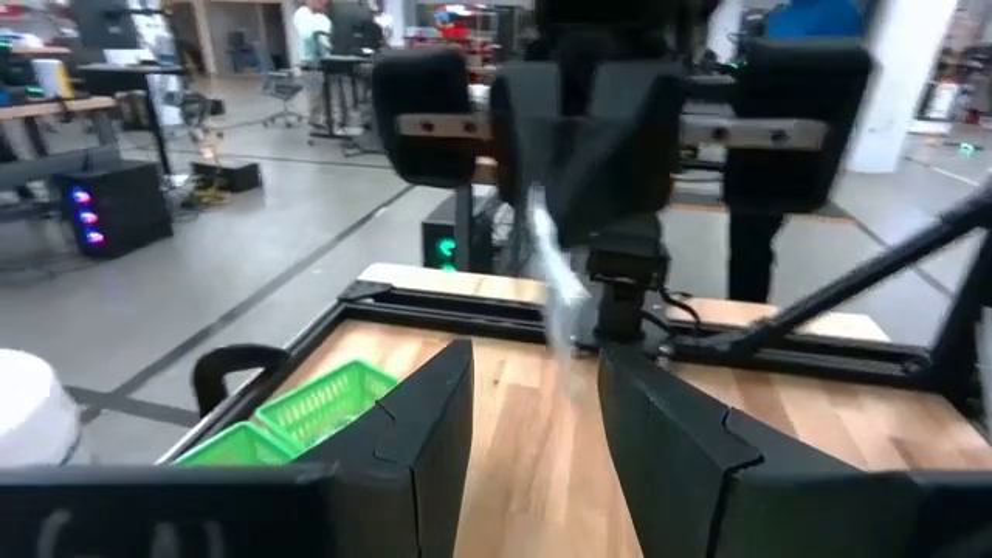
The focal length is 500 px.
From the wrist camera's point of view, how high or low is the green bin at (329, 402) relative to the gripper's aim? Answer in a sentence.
In gripper coordinates, the vertical delta from the gripper's pointing axis to the green bin at (329, 402) is 0.218 m down.
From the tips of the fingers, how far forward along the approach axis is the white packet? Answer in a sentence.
To be level with the white packet, the gripper must still advance 0.027 m.
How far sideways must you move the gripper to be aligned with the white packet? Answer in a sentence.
The arm's lateral step to align the jaws with the white packet is 0.007 m right.
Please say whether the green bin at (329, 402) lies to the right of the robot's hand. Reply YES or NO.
NO
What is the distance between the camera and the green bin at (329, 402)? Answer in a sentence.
The camera sees the green bin at (329, 402) at a depth of 0.486 m.
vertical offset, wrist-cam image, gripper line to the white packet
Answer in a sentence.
Aligning the fingers with the white packet, as seen in the wrist camera, takes a vertical move of 0.009 m up.
